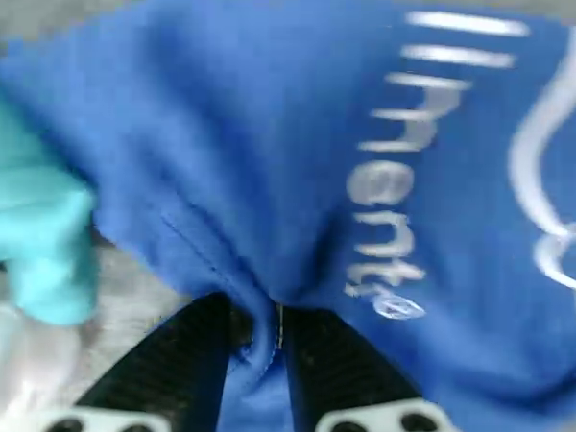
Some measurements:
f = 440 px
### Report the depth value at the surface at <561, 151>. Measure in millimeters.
102 mm.

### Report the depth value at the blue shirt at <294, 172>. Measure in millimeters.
101 mm.

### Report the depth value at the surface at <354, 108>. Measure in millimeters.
95 mm.

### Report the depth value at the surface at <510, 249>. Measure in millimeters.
114 mm.

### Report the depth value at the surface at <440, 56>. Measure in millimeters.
91 mm.

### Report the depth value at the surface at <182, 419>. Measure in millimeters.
77 mm.

